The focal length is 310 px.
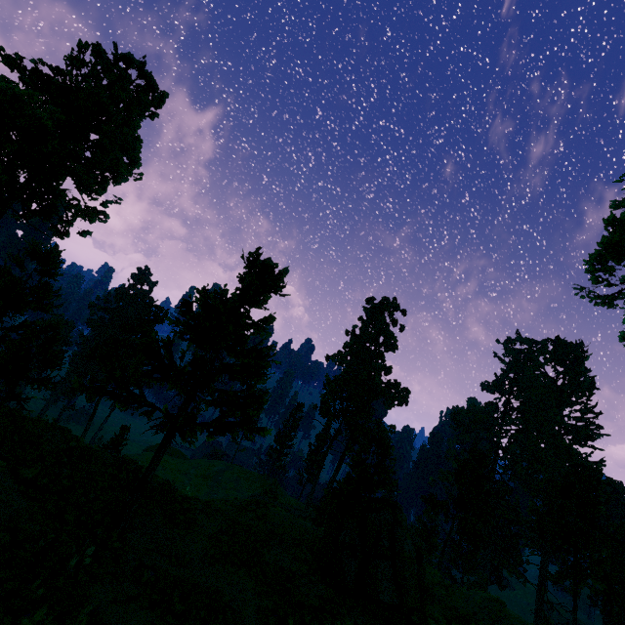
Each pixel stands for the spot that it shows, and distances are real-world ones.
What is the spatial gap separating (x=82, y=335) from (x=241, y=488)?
158 ft

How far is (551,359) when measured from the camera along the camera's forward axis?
7669 cm

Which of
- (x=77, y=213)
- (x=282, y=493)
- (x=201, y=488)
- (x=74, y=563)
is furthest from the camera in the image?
(x=282, y=493)

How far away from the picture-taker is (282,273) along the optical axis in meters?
13.2

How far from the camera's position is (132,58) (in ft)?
71.3

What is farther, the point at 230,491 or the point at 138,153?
the point at 230,491

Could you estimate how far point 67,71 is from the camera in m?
21.1

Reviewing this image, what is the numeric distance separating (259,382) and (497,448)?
238ft

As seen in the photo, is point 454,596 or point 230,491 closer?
point 454,596

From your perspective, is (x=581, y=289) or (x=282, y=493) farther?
(x=282, y=493)

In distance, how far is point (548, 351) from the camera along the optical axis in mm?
71750

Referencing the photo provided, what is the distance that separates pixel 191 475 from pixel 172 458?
6.35 meters

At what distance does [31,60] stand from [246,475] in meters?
63.8

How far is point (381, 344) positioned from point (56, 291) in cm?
5346

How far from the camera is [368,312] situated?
56562 mm

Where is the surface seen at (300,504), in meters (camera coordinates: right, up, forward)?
(-2.41, -37.94, 61.78)

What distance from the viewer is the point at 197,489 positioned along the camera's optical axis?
5372 cm

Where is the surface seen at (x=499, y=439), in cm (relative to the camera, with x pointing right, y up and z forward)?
(4028, -2745, 6731)

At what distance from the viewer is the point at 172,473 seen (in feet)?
189

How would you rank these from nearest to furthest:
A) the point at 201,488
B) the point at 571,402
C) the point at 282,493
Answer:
1. the point at 201,488
2. the point at 282,493
3. the point at 571,402

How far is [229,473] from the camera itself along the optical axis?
61125 mm

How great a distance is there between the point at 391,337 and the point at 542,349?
44098 millimetres

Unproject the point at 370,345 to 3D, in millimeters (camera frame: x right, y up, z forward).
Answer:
(10023, -5643, 53906)
